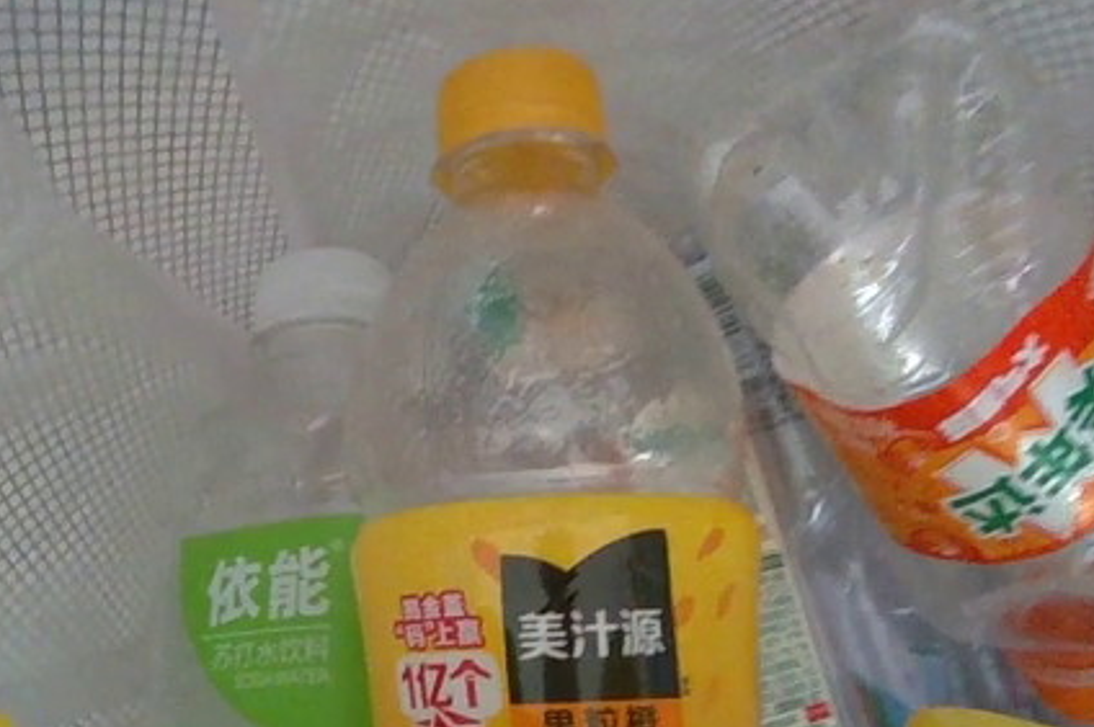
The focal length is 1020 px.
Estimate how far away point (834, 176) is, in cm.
16.7
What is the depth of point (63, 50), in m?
0.15
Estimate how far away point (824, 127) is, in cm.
16.5
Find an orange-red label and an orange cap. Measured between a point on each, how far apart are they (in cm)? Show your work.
Orange-red label: pixel (1017, 457), depth ≈ 16.3 cm
Orange cap: pixel (507, 88), depth ≈ 16.4 cm
Difference in the image plane ≈ 10.2 cm
Depth difference = 16.4 - 16.3 = 0.1 cm
Total distance = √(difference in the image plane² + depth difference²) = √(10.2² + 0.1²) = 10.2 cm
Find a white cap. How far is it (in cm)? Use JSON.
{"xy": [323, 282], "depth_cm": 19.2}
